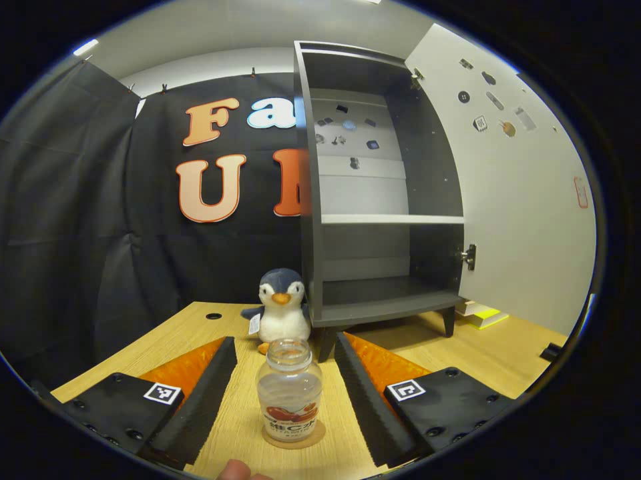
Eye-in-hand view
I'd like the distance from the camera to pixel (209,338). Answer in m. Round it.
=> The distance from the camera to pixel (209,338) is 0.47 m.
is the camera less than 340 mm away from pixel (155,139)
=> No.
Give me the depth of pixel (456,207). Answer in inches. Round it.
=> The distance from the camera to pixel (456,207) is 17 in.
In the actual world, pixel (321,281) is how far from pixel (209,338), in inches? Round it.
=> As the crow flies, pixel (321,281) to pixel (209,338) is 15 in.
